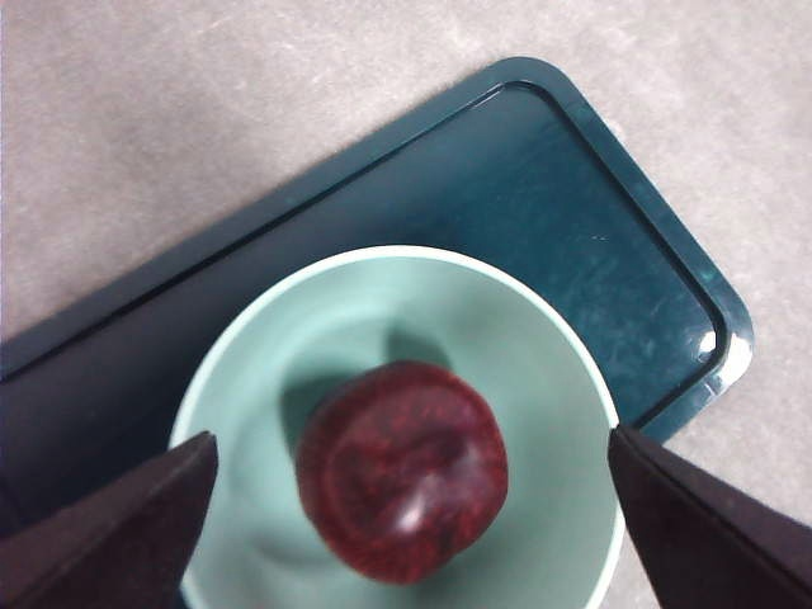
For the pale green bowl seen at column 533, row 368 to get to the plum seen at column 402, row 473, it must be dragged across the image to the left.
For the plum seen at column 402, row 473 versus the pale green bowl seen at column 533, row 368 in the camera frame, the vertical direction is down.
